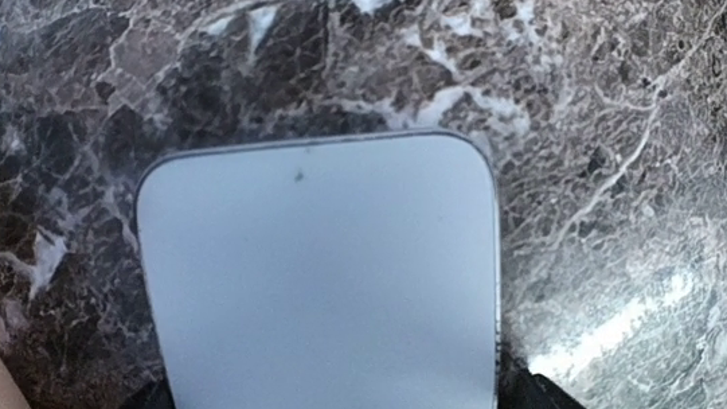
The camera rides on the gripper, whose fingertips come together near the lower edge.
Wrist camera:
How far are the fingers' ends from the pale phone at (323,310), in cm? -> 2.8
